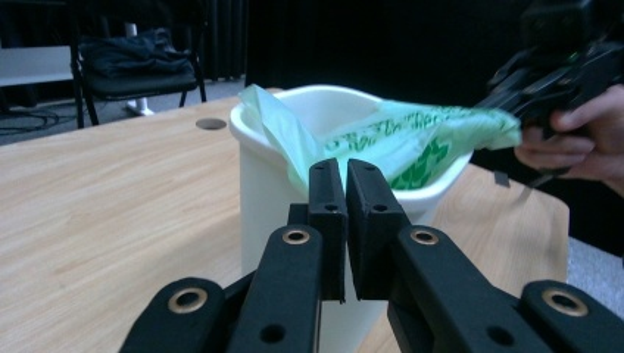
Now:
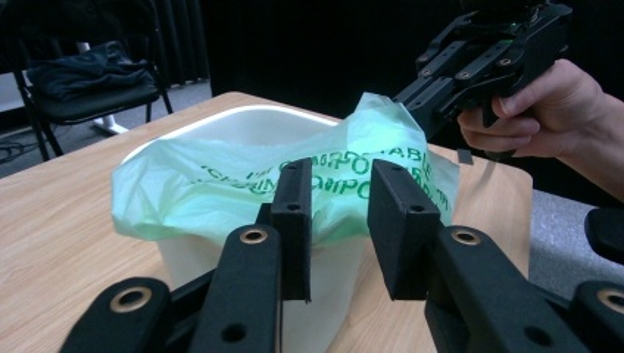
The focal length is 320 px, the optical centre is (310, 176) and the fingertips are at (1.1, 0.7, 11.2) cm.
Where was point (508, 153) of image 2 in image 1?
[560, 171]
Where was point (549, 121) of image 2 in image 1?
[602, 142]
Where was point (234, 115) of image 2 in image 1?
[316, 92]
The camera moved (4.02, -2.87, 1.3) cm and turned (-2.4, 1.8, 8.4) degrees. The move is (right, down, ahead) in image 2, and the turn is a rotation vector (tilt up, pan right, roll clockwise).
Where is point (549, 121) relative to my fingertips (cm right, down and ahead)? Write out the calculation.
In image 1: (602, 142)
Lens distortion: small
With the camera's turn undone = (602, 142) rotated by (2.4, -1.8, -8.4) degrees = (578, 89)
Disparity in y = 89 - 121 = -32 px
Pixels from centre = 89 - 176 = -87 px
Depth = (focal length * move down - pixels from centre * move ahead) / disparity = (320 * (-2.87) - (-87) * 1.3) / (-32) = (-918.4 - (-113.1)) / (-32) = -805.3 / (-32) = 25.2 cm
Right of the camera ~ 19.1 cm
Down from the camera ~ -4.4 cm
Offset = (right, down, depth) - fingertips = (19.1, -4.4, 25.2) - (1.1, 0.7, 11.2) = (18.0, -5.1, 14.0) cm
Between the fingers? no
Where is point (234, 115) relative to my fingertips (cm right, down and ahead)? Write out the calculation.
In image 1: (316, 92)
Lens distortion: small
With the camera's turn undone = (316, 92) rotated by (2.4, -1.8, -8.4) degrees = (293, 78)
Disparity in x = 293 - 234 = 59 px
Pixels from centre = 293 - 310 = -17 px
Depth = (focal length * move right - pixels from centre * move ahead) / disparity = (320 * 4.02 - (-17) * 1.3) / 59 = (1286.4 - (-22.1)) / 59 = 1308.5 / 59 = 22.2 cm
Right of the camera = (x - centre x) * depth / focal length = (234 - 310) * 22.2 / 320 = -5.3 cm
Down from the camera = (y - centre y) * depth / focal length = (115 - 176) * 22.2 / 320 = -4.2 cm
Offset = (right, down, depth) - fingertips = (-5.3, -4.2, 22.2) - (1.1, 0.7, 11.2) = (-6.4, -4.9, 11.0) cm
Between the fingers? no
